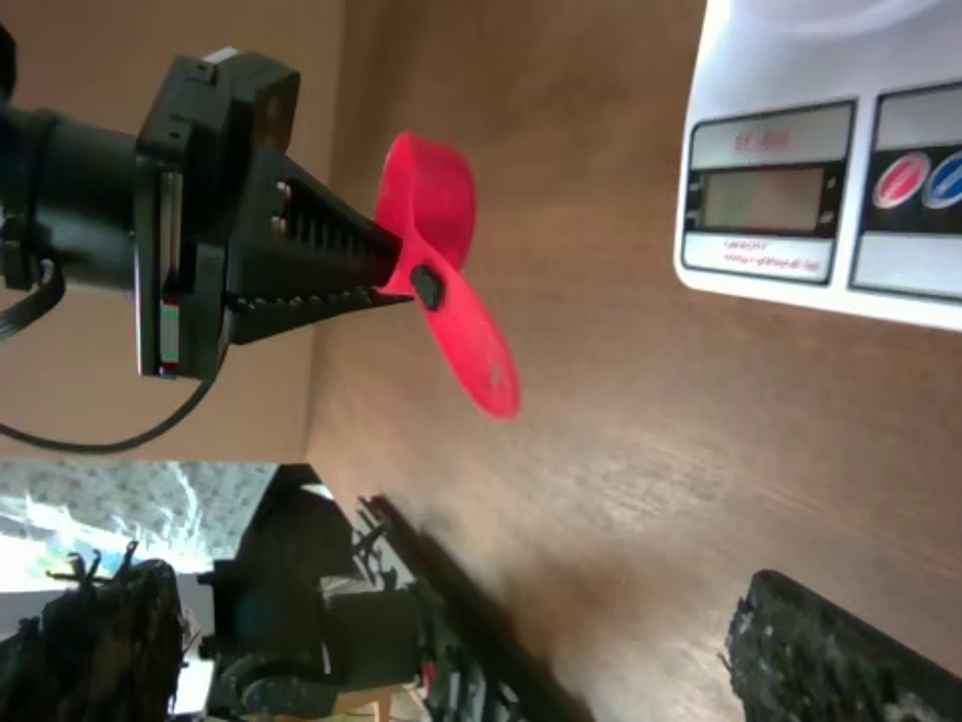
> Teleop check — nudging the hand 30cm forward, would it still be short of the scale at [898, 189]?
nope
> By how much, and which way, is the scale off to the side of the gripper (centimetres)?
right 12.1cm
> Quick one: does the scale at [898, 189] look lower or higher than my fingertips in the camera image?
higher
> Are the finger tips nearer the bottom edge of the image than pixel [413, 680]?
nope
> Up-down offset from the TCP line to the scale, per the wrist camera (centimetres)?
up 3.9cm
